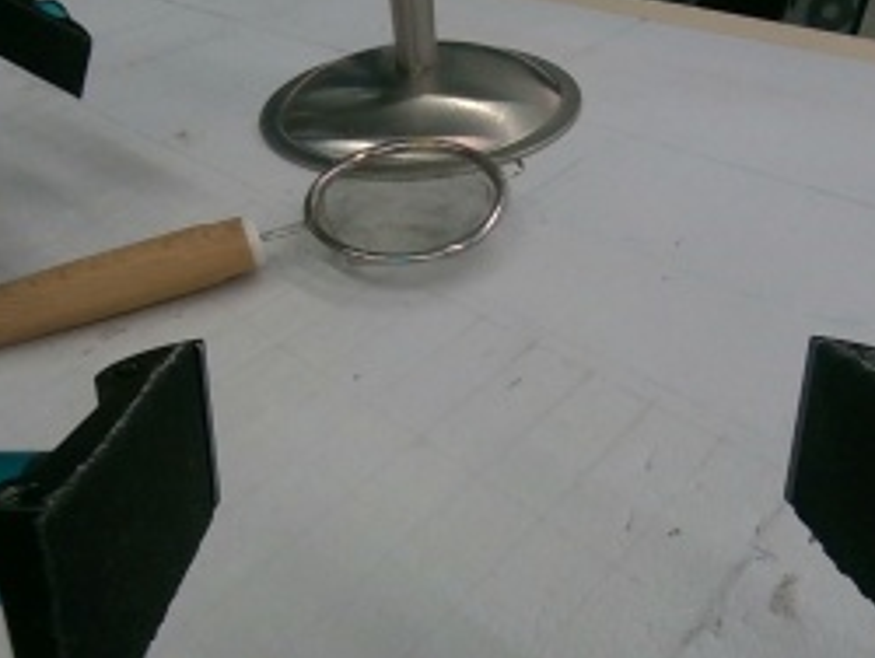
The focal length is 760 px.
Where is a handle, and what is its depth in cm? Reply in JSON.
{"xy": [183, 260], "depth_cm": 23.9}
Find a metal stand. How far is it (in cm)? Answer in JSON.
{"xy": [488, 99], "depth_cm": 33.7}
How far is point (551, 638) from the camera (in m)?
0.15
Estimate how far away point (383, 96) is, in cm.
34.6
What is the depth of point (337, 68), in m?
0.38
